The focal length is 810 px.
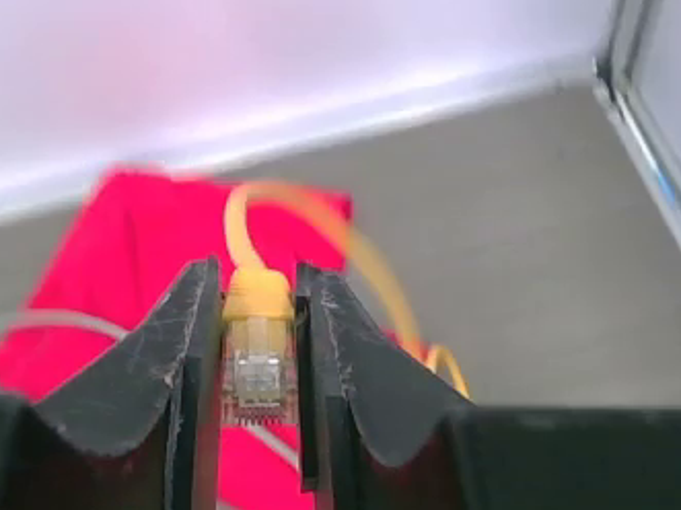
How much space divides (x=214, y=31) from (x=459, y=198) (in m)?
0.238

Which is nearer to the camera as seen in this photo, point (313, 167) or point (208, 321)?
point (208, 321)

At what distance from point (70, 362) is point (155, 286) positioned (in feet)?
0.275

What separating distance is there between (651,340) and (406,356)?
533mm

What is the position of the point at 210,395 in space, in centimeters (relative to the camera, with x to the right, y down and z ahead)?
(-1.5, 1.6, 9.3)

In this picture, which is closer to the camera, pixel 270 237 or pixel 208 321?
pixel 208 321

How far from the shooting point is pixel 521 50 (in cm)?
70.0

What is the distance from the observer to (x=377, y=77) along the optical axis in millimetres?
687

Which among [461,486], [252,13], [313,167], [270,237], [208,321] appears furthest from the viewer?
[313,167]

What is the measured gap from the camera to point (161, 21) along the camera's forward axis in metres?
0.586

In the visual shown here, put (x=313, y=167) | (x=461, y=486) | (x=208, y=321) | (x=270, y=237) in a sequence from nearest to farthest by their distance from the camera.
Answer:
(x=461, y=486)
(x=208, y=321)
(x=270, y=237)
(x=313, y=167)

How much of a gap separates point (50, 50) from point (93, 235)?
0.149 m

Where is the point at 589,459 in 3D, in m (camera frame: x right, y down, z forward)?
(0.010, 0.008, 0.035)

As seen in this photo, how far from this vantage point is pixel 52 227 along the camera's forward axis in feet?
2.269

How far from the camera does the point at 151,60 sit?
0.614m

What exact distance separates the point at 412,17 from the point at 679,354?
31.9cm

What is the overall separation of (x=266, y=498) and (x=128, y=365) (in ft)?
1.539

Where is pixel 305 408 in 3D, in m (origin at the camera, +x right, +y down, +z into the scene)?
(-0.006, 0.023, 0.125)

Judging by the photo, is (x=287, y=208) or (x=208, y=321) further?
(x=287, y=208)

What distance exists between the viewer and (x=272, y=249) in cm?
63.2

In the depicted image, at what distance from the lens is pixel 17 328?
2.037ft

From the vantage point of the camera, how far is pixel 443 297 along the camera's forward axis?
0.621m

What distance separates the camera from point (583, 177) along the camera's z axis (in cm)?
66.5
